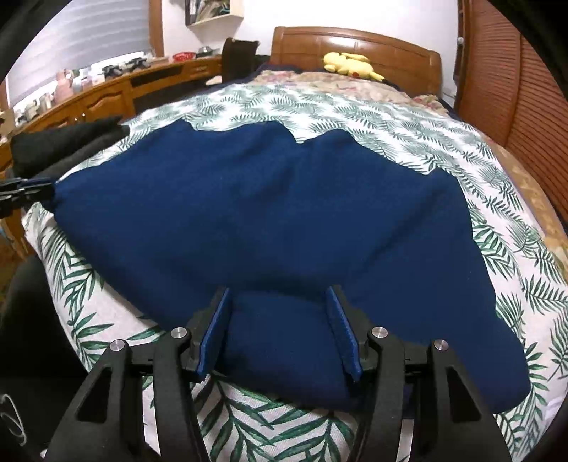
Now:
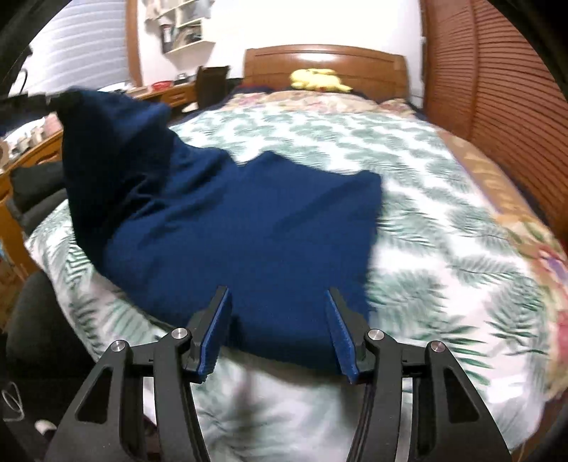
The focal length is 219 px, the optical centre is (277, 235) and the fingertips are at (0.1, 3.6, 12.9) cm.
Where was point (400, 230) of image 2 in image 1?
[480, 244]
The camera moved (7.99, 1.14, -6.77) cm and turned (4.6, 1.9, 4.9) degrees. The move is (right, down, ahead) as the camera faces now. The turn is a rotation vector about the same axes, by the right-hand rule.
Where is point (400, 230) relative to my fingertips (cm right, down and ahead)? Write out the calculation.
Match in image 1: (480, 244)
Lens distortion: too large to triangulate
Depth: about 25.4 cm
Right of the camera: about 16.0 cm
Down from the camera: about -0.6 cm
Offset = (right, down, depth) - fingertips = (16.0, -0.6, 25.4) - (0.1, 3.6, 12.9) = (15.9, -4.2, 12.5) cm
Is that point where the fingertips would close? no
